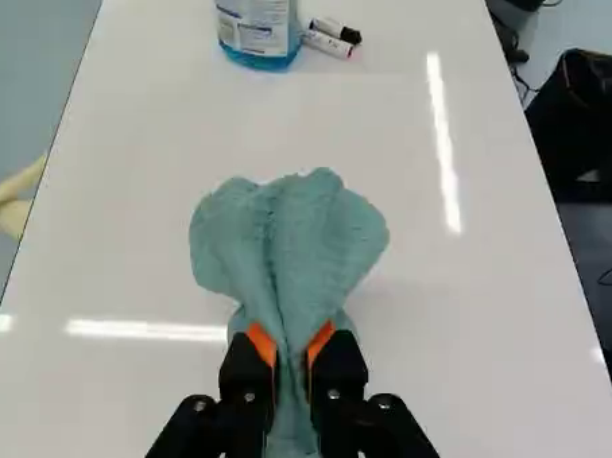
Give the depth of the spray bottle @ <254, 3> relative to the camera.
15.7 inches.

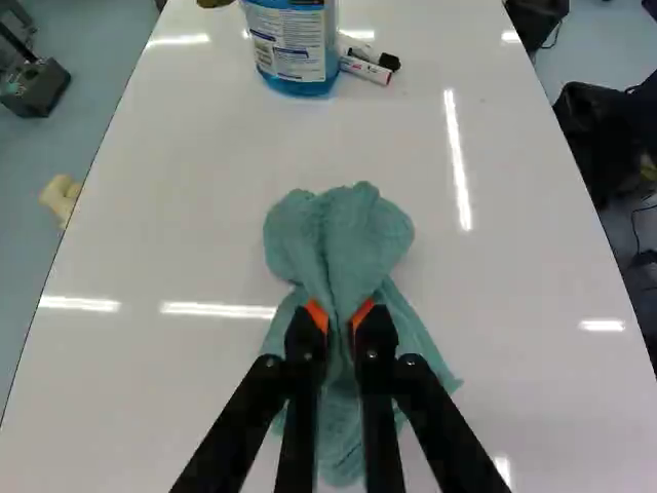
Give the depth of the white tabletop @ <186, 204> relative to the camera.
11.0 inches.

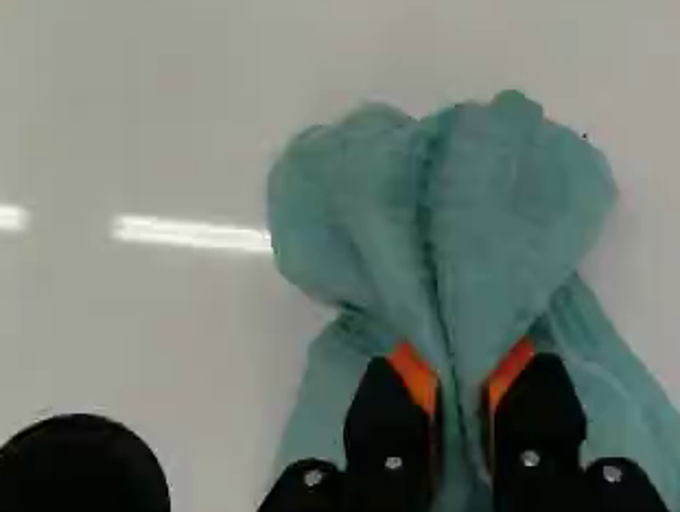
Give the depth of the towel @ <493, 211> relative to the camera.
7.0 inches.

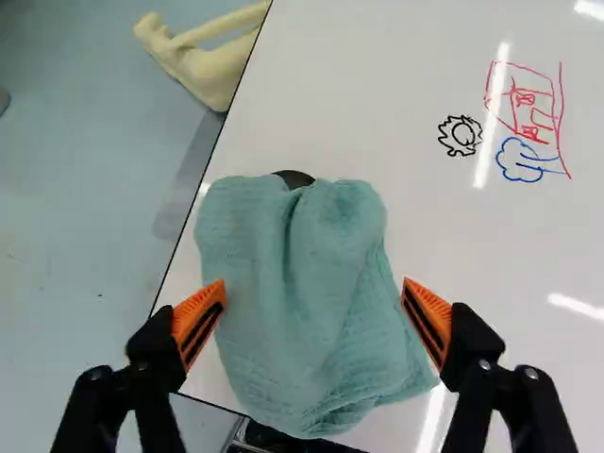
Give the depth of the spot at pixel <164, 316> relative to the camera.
4.9 inches.

